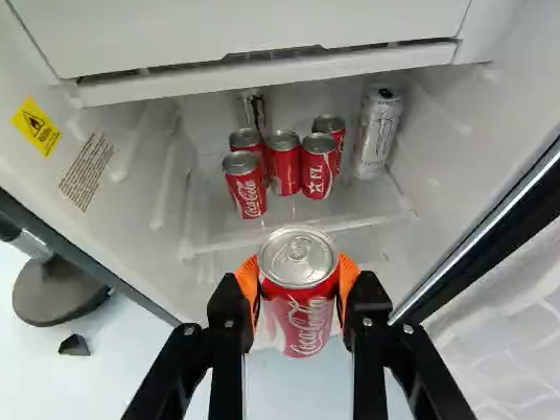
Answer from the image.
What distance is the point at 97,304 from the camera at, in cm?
70.1 cm

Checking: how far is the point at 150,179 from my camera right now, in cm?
34.8 cm

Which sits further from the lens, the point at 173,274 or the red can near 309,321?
The point at 173,274

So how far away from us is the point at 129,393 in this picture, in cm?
60.9 cm

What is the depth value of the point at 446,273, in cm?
36.6 cm

